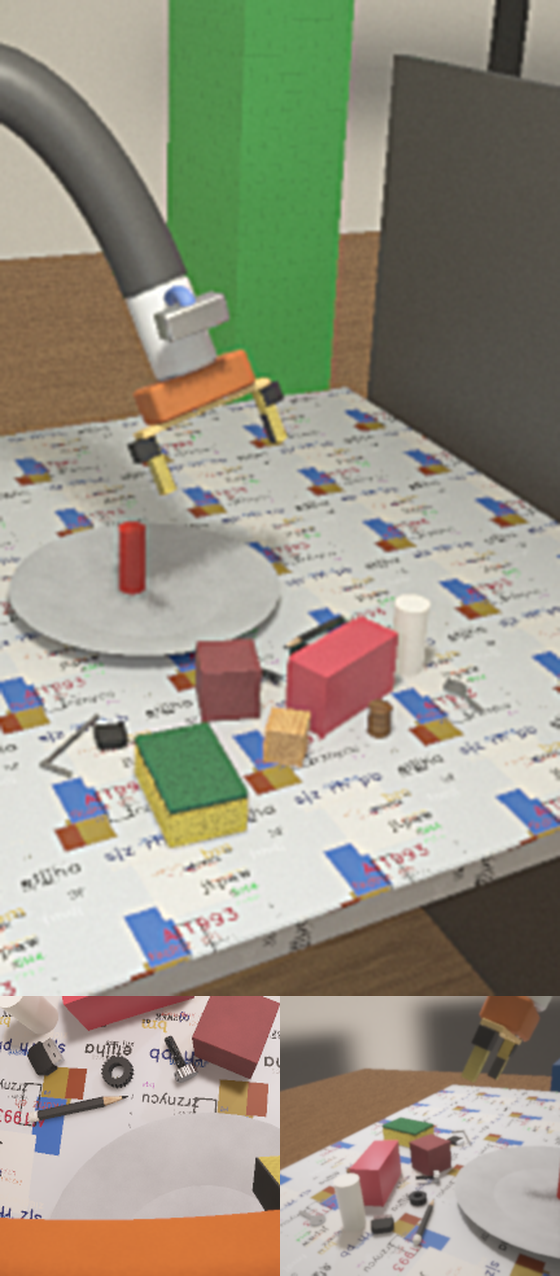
- Which has more distance from the camera: the bolt @ (180,1062) or the block @ (233,1028)? Use a full sentence.
- Depth comparison of the block @ (233,1028) and the bolt @ (180,1062): the farther is the bolt.
- Range to the cylinder @ (25,1003)? Tell me briefly.
- The scene depth at the cylinder @ (25,1003) is 278 mm.
- Camera distance of the plug @ (44,1057)? Tell me briefly.
- The plug @ (44,1057) appears at a camera distance of 323 mm.
